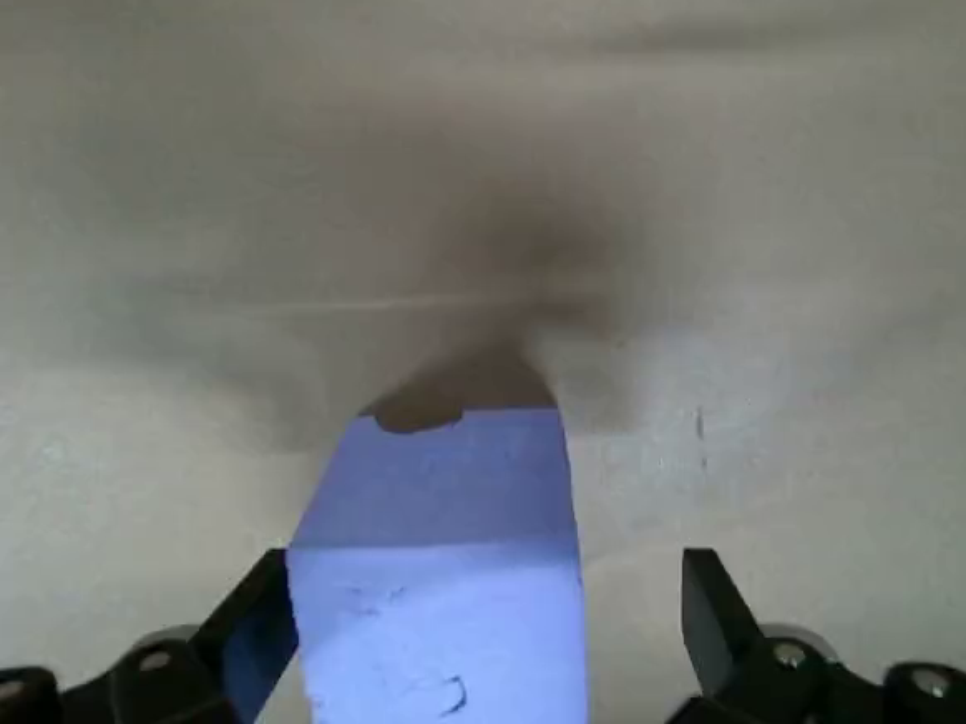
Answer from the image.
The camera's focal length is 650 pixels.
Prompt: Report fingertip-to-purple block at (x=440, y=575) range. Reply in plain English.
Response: 1.4 inches from the fingertips.

